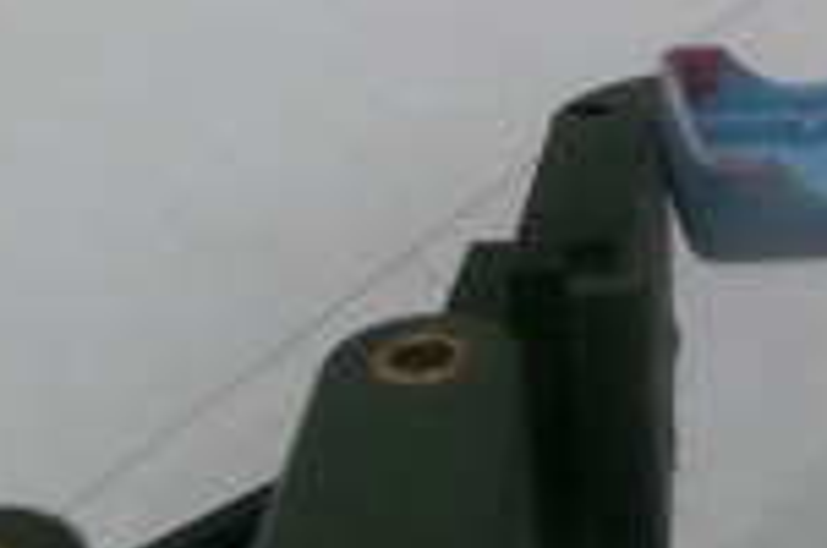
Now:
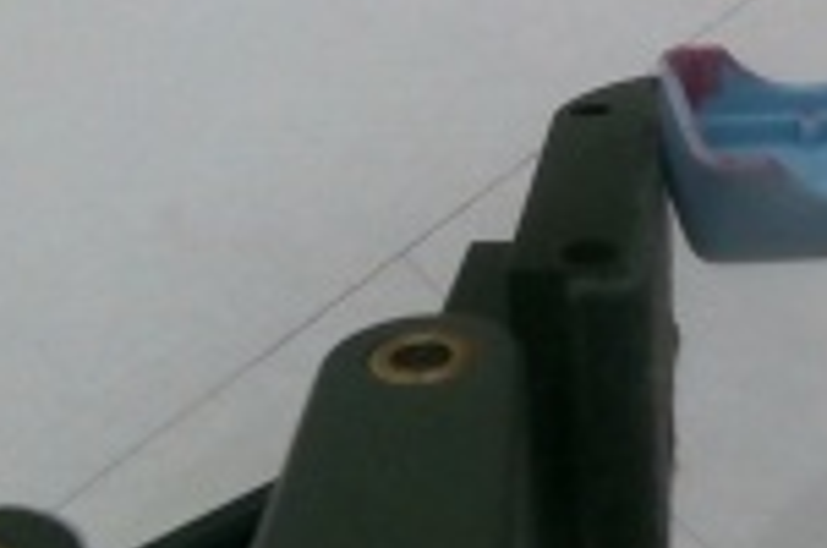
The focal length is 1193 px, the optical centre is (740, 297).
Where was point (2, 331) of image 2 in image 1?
[6, 331]
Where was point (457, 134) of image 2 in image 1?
[464, 131]
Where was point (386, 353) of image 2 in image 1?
on the gripper
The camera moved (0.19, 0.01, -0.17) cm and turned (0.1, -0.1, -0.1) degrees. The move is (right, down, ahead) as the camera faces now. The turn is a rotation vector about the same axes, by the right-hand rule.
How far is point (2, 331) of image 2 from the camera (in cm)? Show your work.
Match in image 1: (6, 331)
Lens distortion: small
With the camera's turn undone = (6, 331) rotated by (-0.1, 0.1, 0.1) degrees = (9, 332)
Shift in x = 9 - 2 = 7 px, too small to triangulate
Depth by eye ≈ 15.9 cm
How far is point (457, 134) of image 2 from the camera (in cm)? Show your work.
Match in image 1: (464, 131)
Lens distortion: small
With the camera's turn undone = (464, 131) rotated by (-0.1, 0.1, 0.1) degrees = (467, 133)
Shift in x = 467 - 457 = 10 px
Pixels from centre = 467 - 740 = -273 px
Depth = (focal length · move right - pixels from centre · move ahead) / shift = (1193 · 0.19 - (-273) · (-0.17)) / 10 = (226.67 - 46.41) / 10 = 180.26 / 10 = 18.0 cm
